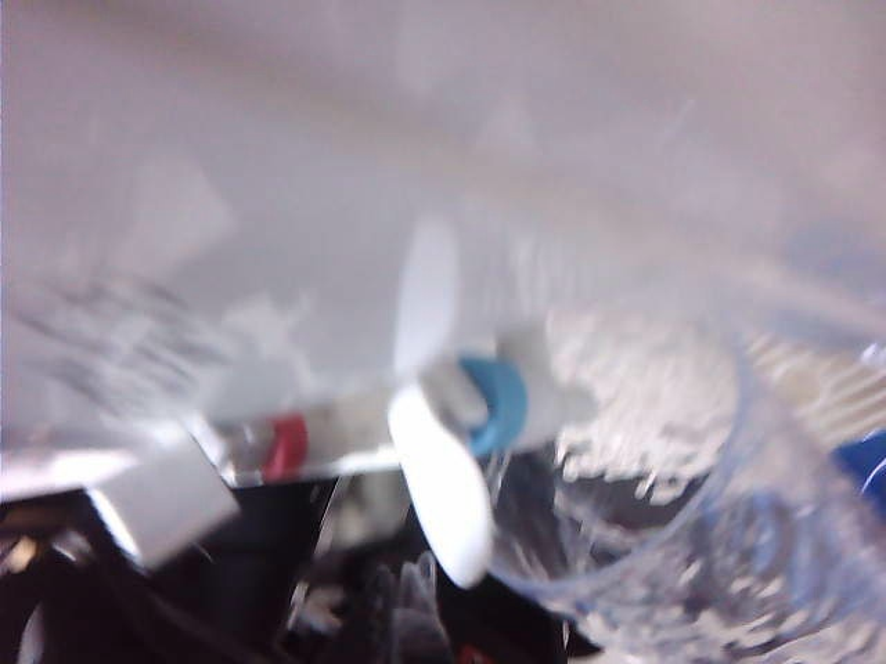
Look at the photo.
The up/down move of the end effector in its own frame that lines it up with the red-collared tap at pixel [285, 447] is 2.6 inches down.
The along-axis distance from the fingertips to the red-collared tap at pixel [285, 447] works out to 4.0 inches.
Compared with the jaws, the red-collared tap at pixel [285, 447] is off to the left.
